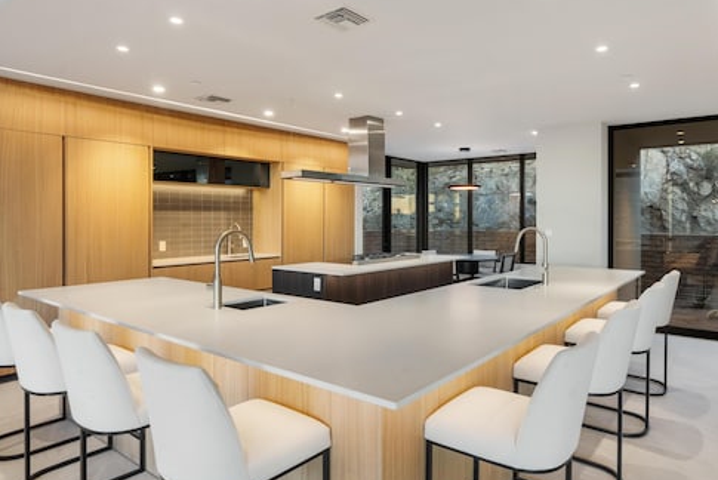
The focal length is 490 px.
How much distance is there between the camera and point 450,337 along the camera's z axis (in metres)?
2.01

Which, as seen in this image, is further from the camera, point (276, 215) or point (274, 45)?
point (276, 215)

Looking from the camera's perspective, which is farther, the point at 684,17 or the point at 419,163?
the point at 419,163

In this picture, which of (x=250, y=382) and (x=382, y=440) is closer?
(x=382, y=440)

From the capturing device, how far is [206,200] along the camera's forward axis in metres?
6.17

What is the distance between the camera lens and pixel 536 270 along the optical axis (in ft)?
14.8

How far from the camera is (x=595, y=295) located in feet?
10.2

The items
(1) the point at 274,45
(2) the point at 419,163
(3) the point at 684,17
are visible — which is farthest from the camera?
(2) the point at 419,163

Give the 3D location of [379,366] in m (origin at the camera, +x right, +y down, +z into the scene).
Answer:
(0.07, 0.42, 1.65)

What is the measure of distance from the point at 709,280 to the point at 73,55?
640 cm

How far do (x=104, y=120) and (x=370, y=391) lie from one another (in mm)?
4359

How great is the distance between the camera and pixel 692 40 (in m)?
2.92

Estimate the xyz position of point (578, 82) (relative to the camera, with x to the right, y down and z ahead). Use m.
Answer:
(1.82, -1.31, 3.92)

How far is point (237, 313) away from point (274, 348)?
2.45 feet

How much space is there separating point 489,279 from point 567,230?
257 centimetres

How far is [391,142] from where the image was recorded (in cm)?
727

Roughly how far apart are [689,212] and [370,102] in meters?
3.84

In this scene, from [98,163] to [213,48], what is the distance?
2086 mm

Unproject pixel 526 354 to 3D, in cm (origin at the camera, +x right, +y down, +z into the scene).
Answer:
(90, 61, 259)

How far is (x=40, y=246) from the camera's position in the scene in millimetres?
4328

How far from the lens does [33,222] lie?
4.28 meters

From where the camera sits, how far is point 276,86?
420 centimetres

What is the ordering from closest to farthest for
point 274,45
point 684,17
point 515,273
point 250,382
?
point 250,382
point 684,17
point 274,45
point 515,273
